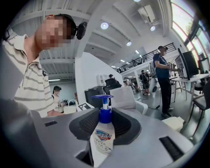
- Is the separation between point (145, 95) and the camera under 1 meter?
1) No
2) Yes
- 1
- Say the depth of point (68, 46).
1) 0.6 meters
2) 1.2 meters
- 2
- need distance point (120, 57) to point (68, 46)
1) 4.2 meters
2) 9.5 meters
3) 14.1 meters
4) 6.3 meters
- 4
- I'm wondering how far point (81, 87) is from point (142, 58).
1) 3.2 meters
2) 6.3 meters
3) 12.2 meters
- 2
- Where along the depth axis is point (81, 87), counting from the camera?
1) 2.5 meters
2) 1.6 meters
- 2
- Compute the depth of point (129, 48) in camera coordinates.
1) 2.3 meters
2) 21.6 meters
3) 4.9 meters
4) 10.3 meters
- 3
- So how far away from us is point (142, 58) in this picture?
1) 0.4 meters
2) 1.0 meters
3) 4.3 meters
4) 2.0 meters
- 3
